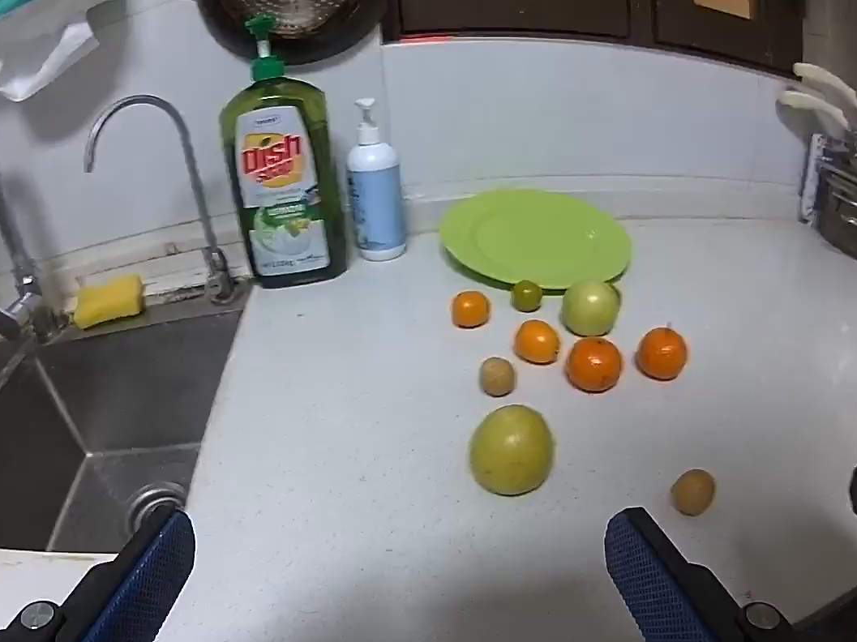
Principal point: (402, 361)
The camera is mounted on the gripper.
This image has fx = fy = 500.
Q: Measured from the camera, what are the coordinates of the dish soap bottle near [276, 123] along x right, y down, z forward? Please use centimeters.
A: (-11.7, -23.7, 42.9)
